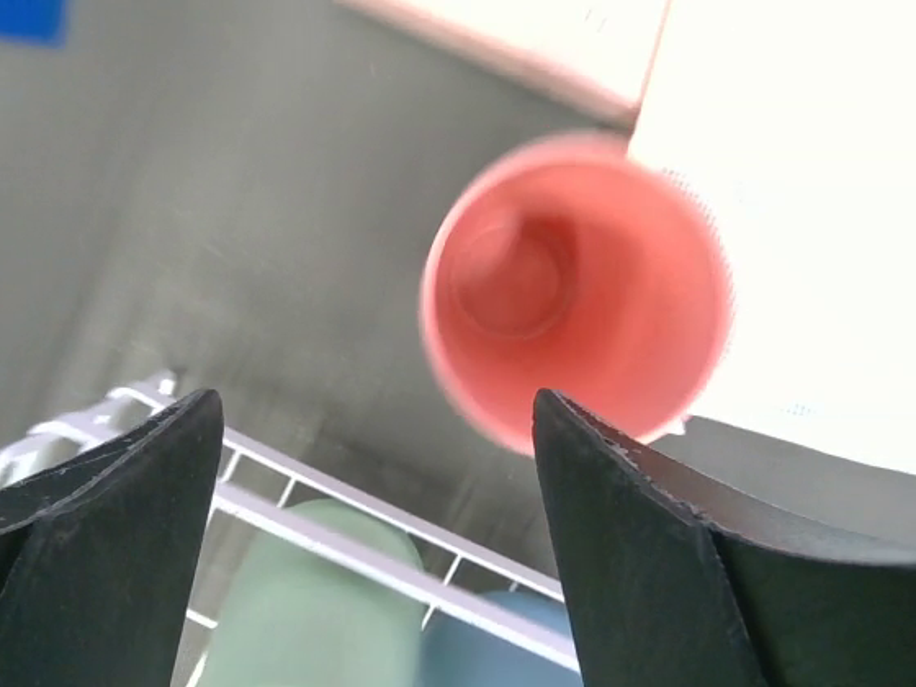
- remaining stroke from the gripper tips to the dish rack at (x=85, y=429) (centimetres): 2.7
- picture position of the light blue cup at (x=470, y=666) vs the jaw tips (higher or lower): lower
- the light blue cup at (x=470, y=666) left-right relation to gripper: right
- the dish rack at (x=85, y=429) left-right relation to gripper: left
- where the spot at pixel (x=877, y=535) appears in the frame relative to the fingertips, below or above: below
